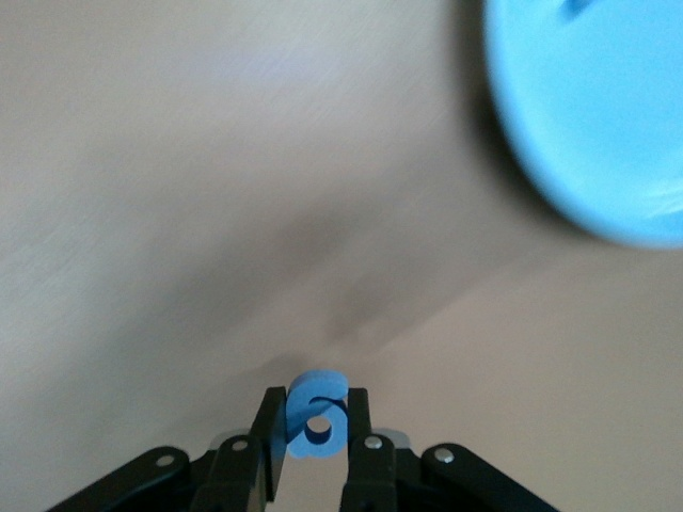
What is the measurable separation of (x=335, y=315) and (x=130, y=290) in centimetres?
9.1

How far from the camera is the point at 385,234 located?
0.610 ft

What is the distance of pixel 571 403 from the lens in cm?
23.6

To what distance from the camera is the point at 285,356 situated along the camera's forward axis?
0.651 ft

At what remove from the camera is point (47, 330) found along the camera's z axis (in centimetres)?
17.7

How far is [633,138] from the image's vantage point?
0.598ft

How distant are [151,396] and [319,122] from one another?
148 mm

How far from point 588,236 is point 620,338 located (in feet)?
0.225

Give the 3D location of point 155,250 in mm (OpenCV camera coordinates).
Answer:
(-79, -3, 173)

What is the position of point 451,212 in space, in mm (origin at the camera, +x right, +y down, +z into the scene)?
(49, -20, 187)

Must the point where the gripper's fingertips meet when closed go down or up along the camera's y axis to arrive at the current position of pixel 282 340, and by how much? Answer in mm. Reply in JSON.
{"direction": "up", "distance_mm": 20}

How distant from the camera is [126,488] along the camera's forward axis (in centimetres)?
9.7

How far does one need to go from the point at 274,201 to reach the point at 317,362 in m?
0.082

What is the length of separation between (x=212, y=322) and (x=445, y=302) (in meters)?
0.110

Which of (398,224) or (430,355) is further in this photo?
(430,355)

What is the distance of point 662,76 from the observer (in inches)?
6.92

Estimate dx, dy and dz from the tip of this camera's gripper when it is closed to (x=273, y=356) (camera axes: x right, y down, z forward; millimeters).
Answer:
(-23, -12, 34)

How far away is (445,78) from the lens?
0.550 feet

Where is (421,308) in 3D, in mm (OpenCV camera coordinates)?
(38, 25, 201)

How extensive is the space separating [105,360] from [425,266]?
0.500 ft

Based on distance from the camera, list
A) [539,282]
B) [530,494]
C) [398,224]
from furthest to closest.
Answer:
1. [539,282]
2. [398,224]
3. [530,494]

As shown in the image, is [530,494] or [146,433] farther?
[146,433]

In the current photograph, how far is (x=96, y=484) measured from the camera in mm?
99

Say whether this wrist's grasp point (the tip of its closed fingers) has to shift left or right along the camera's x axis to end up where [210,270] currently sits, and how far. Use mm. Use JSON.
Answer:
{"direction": "left", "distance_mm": 47}

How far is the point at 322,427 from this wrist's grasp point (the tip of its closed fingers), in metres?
0.009

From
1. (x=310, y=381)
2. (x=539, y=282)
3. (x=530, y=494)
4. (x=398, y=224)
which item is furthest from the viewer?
(x=539, y=282)

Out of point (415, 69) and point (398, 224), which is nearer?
point (415, 69)
